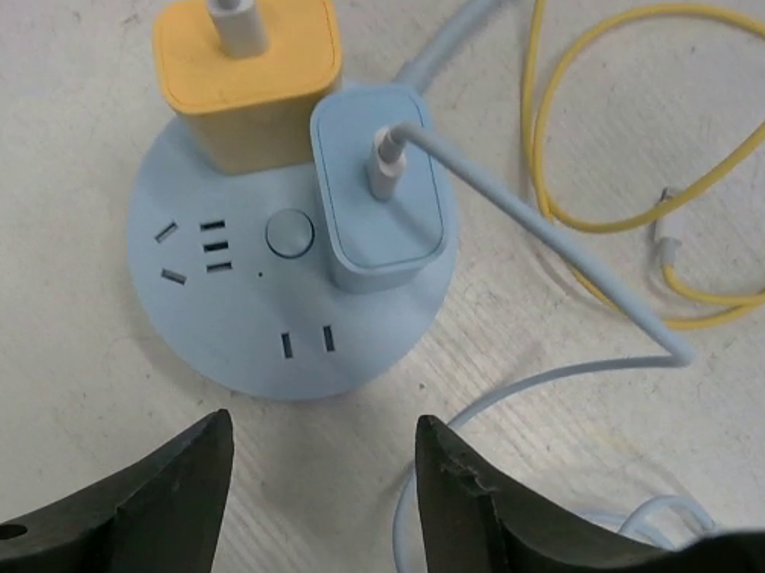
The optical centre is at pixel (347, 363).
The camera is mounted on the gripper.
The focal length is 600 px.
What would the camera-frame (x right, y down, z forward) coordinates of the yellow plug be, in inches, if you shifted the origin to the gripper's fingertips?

[-0.7, -3.0, -0.5]

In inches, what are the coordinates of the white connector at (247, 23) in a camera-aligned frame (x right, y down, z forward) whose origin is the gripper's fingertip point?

[-0.6, -3.4, -1.1]

